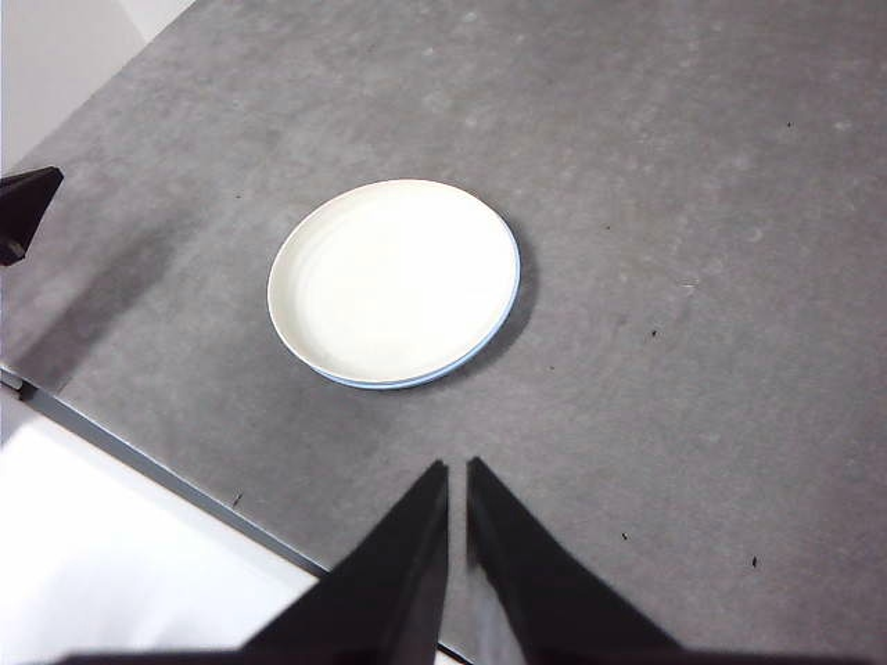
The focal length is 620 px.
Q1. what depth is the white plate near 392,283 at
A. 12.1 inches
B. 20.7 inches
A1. B

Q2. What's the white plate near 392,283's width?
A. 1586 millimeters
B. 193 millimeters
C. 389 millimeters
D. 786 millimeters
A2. B

